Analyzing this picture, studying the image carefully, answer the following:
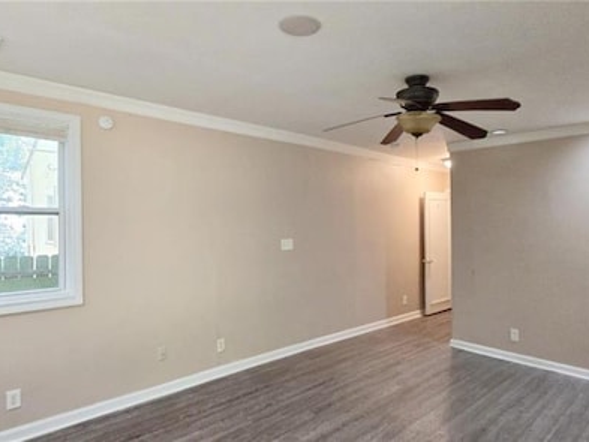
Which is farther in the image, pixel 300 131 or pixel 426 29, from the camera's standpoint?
pixel 300 131

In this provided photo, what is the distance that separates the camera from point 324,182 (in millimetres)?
5245

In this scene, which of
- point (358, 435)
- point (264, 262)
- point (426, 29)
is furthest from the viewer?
point (264, 262)

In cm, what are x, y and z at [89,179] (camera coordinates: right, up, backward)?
(-151, 31, -338)

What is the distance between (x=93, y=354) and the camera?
11.2 feet

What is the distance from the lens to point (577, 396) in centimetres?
370

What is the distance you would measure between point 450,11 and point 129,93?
7.78ft

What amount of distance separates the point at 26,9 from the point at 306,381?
3408 millimetres

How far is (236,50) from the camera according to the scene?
252 cm

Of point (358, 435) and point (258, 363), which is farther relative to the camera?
point (258, 363)

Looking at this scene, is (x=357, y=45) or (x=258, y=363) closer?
(x=357, y=45)

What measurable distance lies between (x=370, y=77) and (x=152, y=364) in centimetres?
282

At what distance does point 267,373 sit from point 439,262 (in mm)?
3604

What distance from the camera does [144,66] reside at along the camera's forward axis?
9.27 feet

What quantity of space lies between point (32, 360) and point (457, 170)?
4.45 metres

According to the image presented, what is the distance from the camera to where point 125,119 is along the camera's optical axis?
3.56m

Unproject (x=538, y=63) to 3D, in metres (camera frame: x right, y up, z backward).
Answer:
(1.46, 0.94, -2.63)

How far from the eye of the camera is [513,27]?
217 centimetres

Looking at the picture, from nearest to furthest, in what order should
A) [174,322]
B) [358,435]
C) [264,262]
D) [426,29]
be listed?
[426,29], [358,435], [174,322], [264,262]

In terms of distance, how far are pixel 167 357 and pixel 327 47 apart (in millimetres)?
2810

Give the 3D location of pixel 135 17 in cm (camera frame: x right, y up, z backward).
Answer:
(-75, 96, -215)

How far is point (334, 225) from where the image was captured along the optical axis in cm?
539

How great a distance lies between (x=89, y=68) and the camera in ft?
9.37
